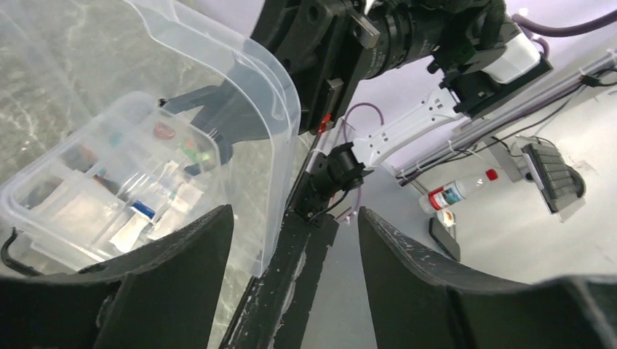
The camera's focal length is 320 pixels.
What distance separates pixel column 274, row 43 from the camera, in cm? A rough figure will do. 19 centimetres
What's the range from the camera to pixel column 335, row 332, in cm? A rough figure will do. 57 centimetres
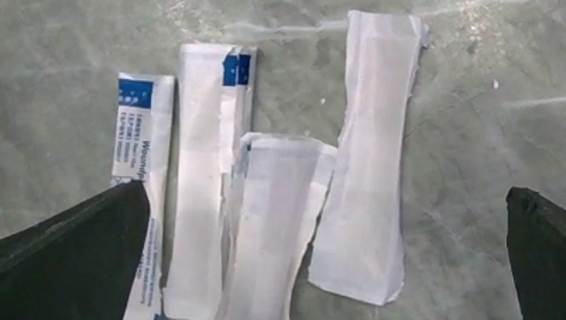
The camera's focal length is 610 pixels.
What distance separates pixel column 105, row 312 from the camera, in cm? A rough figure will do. 13 centimetres
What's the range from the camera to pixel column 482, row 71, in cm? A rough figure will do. 17 centimetres
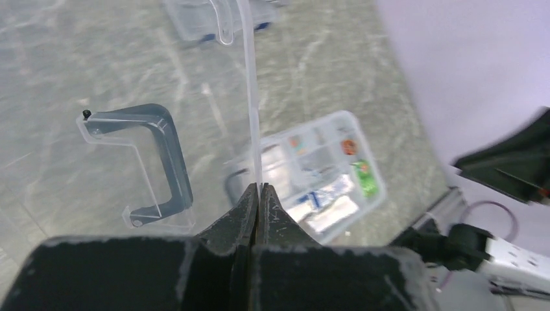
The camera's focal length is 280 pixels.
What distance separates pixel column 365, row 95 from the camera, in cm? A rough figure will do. 70 centimetres
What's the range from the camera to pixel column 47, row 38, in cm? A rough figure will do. 37 centimetres
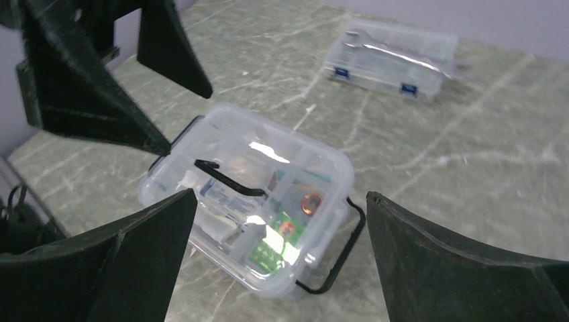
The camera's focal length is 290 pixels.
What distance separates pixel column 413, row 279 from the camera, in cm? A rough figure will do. 9 centimetres
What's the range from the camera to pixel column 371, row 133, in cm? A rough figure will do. 48 centimetres
